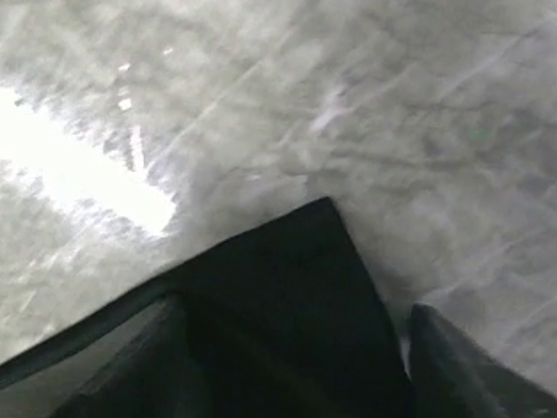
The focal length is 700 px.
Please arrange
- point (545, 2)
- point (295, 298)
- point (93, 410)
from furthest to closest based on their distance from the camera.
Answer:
point (295, 298)
point (545, 2)
point (93, 410)

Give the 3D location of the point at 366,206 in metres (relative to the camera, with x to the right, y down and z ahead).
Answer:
(0.018, 0.000, 0.143)

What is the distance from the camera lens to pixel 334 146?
14.0 centimetres

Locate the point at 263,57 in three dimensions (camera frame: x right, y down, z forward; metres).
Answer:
(-0.003, -0.029, 0.136)

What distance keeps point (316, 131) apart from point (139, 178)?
1.49 inches

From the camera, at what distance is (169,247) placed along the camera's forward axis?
15.0cm

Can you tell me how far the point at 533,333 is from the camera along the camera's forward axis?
0.488 feet

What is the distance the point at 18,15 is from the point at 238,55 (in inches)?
1.69

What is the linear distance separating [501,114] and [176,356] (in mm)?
82

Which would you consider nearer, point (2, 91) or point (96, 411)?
point (96, 411)

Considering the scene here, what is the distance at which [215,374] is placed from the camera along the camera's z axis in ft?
0.511

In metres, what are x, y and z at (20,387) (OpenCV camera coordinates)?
(-0.036, 0.025, 0.097)

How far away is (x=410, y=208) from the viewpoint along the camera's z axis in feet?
0.468

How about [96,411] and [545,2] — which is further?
[545,2]

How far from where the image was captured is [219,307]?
0.497 feet

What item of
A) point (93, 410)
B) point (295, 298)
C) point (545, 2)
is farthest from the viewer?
point (295, 298)

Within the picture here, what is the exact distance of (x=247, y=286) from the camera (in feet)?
0.489

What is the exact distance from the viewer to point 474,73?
133mm

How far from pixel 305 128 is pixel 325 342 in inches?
1.84

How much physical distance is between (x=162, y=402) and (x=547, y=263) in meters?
0.084

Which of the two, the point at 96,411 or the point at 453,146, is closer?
the point at 96,411

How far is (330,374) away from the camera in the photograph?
0.498 ft

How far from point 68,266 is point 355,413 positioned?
7.1cm
